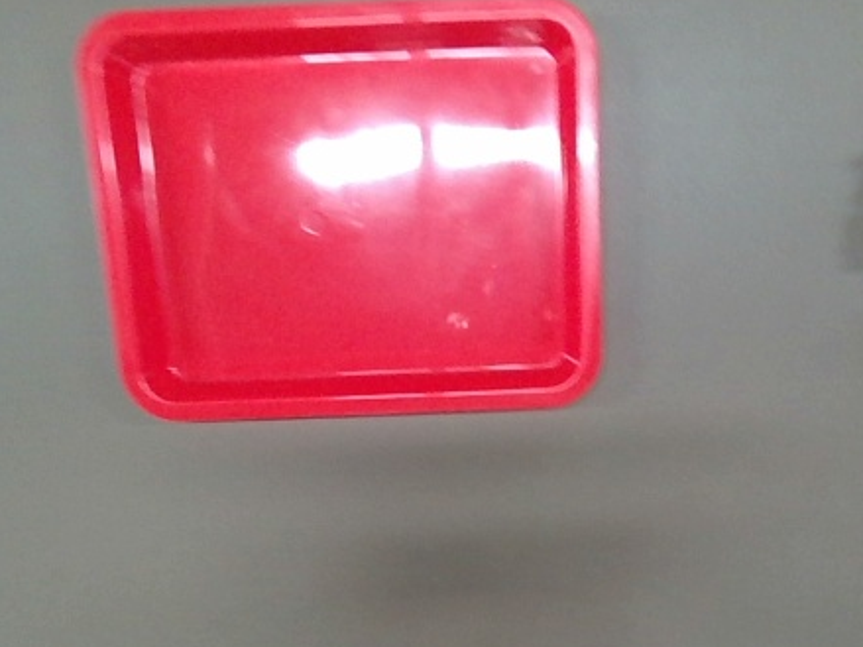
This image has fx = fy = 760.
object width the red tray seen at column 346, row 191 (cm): 33.2
